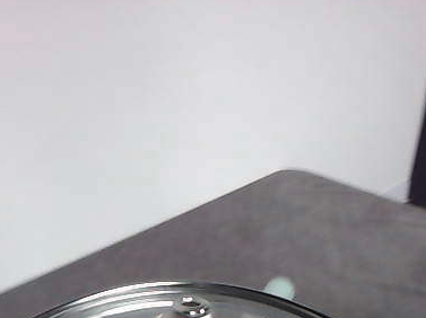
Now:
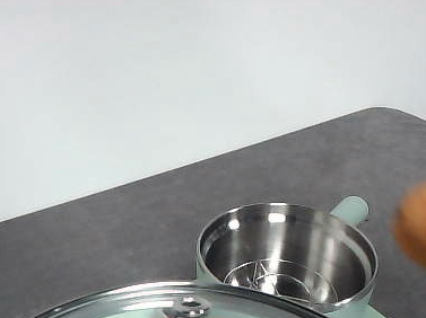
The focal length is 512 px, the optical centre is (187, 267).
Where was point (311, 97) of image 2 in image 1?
[223, 167]
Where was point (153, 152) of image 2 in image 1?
[69, 239]
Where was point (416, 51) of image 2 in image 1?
[315, 114]
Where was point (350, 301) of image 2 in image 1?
out of view
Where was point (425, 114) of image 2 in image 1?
[331, 169]
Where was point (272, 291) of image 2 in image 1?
out of view
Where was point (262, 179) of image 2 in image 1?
[185, 255]
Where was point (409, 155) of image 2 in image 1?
[323, 215]
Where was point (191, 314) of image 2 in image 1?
moved
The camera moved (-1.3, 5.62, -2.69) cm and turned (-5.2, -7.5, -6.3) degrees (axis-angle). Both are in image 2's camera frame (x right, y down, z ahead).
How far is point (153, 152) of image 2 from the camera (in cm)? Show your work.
Same point in image 1: (69, 239)
Lens distortion: small
Without the rotation = (69, 239) rotated by (5.2, 7.5, 6.3) degrees = (143, 184)
Disparity in y = 184 − 152 = 32 px
Pixels from centre = 184 − 267 = -83 px
Depth = (focal length × move down − pixels from centre × move ahead) ÷ disparity = (512 × 5.62 − (-83) × (-2.69)) ÷ 32 = (2877.44 − 223.27) ÷ 32 = 2654.17 ÷ 32 = 82.9 cm
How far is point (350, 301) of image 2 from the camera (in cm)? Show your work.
Same point in image 1: out of view, so can't triangulate
Depth ≈ 40.0 cm
